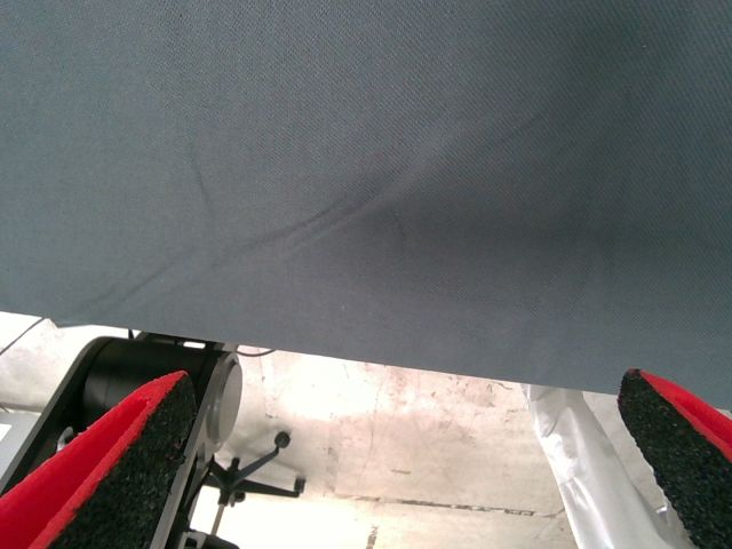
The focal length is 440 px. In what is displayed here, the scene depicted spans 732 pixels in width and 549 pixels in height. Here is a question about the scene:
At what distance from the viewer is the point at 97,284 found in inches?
8.14

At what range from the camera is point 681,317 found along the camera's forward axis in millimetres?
200

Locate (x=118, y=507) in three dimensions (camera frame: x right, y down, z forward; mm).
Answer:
(-39, 35, 67)

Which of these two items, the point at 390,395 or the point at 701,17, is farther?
the point at 390,395

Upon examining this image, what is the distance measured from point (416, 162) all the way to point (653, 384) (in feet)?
0.345

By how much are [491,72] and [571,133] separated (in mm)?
36

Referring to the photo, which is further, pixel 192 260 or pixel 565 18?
pixel 192 260

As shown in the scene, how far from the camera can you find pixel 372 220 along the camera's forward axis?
0.177m

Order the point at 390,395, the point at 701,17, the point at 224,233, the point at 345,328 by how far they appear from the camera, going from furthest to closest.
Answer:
the point at 390,395 → the point at 345,328 → the point at 224,233 → the point at 701,17

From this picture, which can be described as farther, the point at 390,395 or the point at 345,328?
the point at 390,395

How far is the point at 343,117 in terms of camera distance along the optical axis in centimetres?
15.1

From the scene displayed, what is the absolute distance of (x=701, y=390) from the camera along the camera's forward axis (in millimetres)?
230

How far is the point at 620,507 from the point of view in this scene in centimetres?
90.9

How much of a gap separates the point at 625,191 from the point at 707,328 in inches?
3.66

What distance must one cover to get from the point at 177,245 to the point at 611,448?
112.3 cm

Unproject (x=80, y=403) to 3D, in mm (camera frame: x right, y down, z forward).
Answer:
(-320, 133, 483)

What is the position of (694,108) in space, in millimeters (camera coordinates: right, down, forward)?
(106, -57, 142)

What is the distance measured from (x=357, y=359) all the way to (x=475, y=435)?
75.06 inches

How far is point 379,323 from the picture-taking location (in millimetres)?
213

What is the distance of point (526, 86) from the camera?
0.462 ft

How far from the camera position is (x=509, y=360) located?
224 mm

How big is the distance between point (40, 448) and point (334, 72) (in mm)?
490

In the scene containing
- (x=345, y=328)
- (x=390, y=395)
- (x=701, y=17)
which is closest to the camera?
(x=701, y=17)
